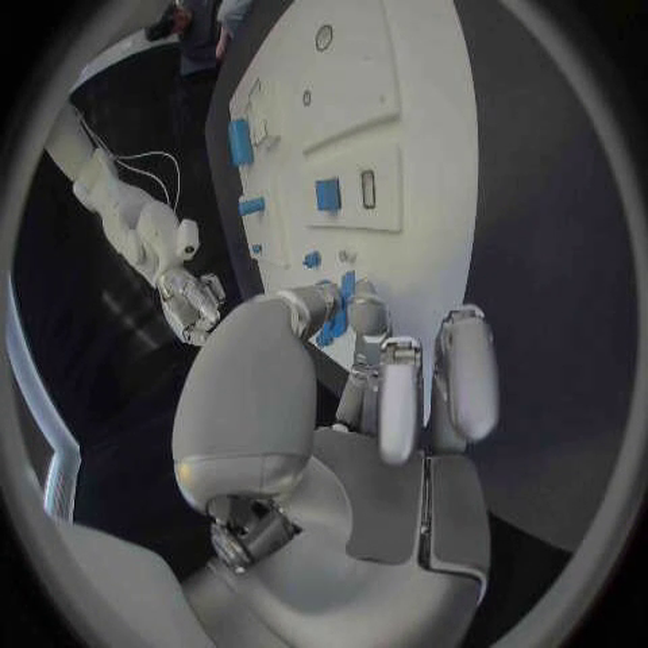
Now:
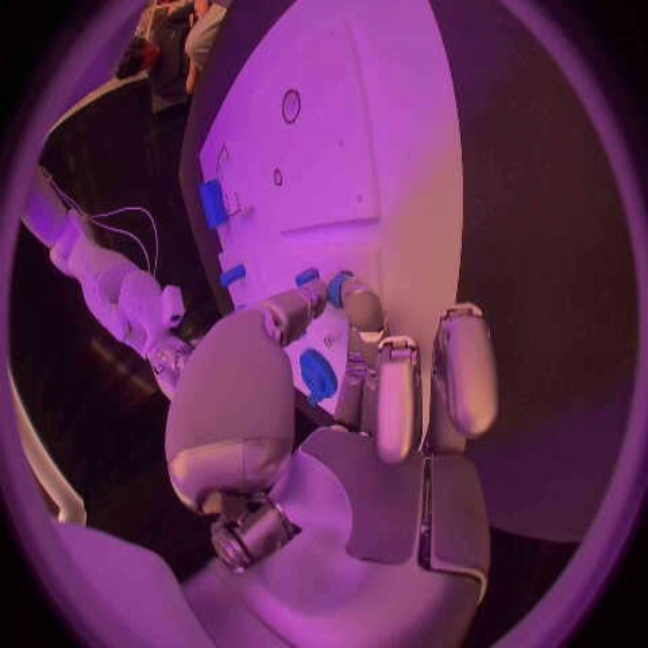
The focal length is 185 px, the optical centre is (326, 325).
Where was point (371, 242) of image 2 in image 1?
[392, 142]
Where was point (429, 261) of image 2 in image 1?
[449, 154]
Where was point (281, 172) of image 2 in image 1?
[310, 93]
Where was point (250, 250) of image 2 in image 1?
[271, 180]
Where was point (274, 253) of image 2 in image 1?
[295, 175]
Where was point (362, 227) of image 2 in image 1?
[384, 130]
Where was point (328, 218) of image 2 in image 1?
[352, 123]
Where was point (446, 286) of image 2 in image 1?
[467, 179]
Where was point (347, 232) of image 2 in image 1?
[369, 137]
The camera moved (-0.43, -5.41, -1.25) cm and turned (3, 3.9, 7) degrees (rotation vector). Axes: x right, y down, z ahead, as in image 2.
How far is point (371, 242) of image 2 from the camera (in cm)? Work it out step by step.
Match in image 1: (392, 142)
Lens distortion: too large to triangulate
Estimated depth ≈ 11.8 cm
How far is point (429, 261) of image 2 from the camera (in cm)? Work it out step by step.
Match in image 1: (449, 154)
Lens distortion: too large to triangulate
Estimated depth ≈ 9.8 cm
